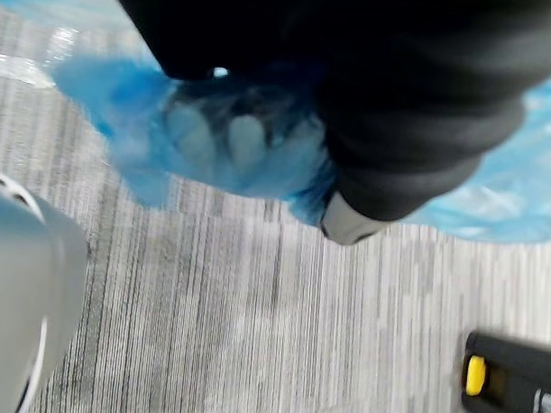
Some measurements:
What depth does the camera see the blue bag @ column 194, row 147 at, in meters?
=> Around 0.090 m
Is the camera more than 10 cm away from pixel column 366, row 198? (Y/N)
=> N
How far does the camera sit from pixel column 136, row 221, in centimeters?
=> Around 49.3 cm
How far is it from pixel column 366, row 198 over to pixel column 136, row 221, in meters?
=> Around 0.501 m
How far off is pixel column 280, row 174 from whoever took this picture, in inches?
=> Around 3.7 in
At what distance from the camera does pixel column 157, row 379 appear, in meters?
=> Around 0.494 m
